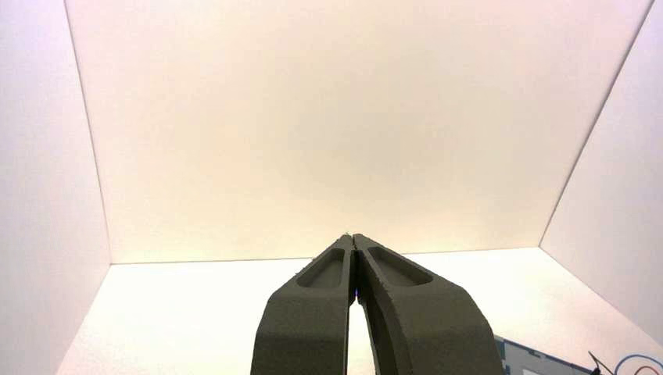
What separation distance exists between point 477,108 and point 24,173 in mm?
799

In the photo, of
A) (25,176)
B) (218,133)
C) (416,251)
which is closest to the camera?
(25,176)

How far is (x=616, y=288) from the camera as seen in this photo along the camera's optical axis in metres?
0.799

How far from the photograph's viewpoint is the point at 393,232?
2.793 feet

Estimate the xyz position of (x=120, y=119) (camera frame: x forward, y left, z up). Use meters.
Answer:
(0.600, 0.375, 0.125)

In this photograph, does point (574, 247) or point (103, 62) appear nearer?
point (103, 62)

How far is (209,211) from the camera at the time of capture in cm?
71.4

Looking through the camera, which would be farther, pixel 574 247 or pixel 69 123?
pixel 574 247

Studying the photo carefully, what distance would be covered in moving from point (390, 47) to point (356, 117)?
149 millimetres

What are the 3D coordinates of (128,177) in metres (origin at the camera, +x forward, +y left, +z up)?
(0.647, 0.388, 0.021)

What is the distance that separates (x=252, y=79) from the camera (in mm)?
621

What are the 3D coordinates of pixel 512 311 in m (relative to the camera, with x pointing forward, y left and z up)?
(0.736, -0.398, -0.269)

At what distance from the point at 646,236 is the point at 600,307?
0.191 meters

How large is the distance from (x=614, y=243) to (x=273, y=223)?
81.4 cm

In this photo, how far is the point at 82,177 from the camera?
565mm

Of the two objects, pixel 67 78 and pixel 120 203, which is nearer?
pixel 67 78

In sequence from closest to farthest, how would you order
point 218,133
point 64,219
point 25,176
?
point 25,176 < point 64,219 < point 218,133

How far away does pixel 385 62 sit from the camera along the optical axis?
66.3 centimetres

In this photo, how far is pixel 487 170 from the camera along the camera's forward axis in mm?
835

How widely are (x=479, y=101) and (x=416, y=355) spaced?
2.559 ft

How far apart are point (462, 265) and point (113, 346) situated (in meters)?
0.764

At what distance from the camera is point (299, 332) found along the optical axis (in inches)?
2.79

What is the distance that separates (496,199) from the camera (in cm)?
88.4
